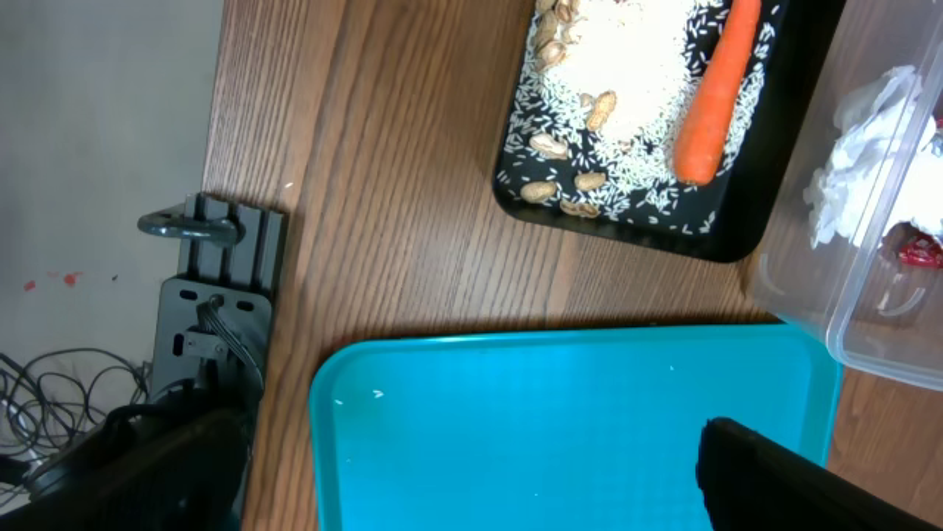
Move the jaws to point at the orange carrot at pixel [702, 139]: how far each way? In meters, please.
Right 0.149 m, up 0.010 m
Lateral shift needed to align the end effector with the teal tray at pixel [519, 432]? In meters, please.
Right 0.036 m
Is the orange carrot beyond where the jaws end up after a 0.11 m advance along their pointing direction? Yes or no?
Yes
0.3 m forward along the gripper axis — would that still leave it short of the teal tray? Yes or no?
No
